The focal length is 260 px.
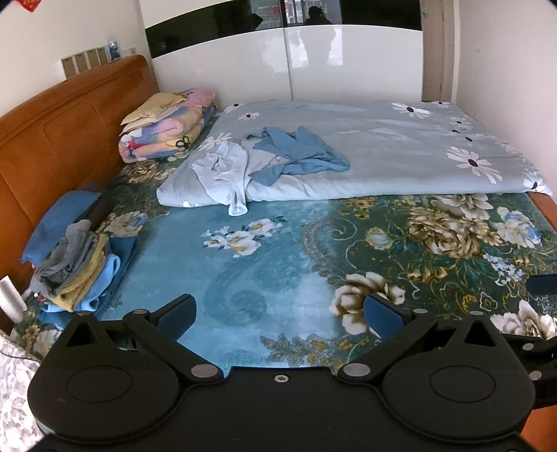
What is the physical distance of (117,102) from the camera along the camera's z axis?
3.773 feet

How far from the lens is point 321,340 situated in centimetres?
47.0

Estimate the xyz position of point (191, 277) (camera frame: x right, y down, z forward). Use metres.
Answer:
(-0.232, 0.117, 0.634)

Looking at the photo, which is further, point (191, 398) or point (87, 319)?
point (87, 319)

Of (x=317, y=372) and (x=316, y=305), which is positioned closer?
(x=317, y=372)

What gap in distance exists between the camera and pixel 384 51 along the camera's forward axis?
1450mm

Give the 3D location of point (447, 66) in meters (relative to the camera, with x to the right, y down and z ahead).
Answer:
(2.190, -2.198, 2.399)

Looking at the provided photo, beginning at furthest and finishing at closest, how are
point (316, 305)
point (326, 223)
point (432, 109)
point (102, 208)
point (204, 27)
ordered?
1. point (204, 27)
2. point (432, 109)
3. point (102, 208)
4. point (326, 223)
5. point (316, 305)

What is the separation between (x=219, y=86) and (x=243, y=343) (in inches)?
74.80

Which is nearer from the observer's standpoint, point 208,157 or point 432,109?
point 208,157

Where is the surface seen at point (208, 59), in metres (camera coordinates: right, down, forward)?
(-0.560, -1.308, 1.599)

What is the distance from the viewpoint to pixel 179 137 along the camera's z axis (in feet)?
3.84

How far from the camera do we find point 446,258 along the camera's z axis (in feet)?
1.80

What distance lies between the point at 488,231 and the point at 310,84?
63.64 inches

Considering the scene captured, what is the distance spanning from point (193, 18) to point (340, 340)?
84.75 inches

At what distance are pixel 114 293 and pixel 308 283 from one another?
0.54 m

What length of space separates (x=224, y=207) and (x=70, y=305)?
570 millimetres

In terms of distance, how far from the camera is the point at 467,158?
2.562 feet

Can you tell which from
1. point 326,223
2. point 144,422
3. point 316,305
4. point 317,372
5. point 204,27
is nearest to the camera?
point 144,422

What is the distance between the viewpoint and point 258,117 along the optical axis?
1.35m

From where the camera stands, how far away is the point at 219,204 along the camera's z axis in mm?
852

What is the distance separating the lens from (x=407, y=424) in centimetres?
3.8

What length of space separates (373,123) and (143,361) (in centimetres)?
127.2
